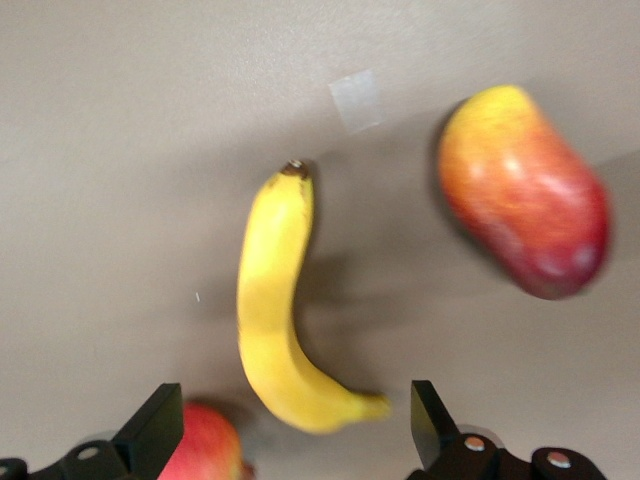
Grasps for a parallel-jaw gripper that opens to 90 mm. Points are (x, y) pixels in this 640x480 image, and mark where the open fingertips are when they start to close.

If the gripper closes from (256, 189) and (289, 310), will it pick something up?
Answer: No

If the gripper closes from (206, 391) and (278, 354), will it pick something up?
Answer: No

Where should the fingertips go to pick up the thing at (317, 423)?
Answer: [[229, 335], [314, 312]]

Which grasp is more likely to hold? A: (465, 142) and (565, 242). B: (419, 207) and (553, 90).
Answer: B

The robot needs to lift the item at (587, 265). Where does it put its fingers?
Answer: [[454, 246], [587, 142]]

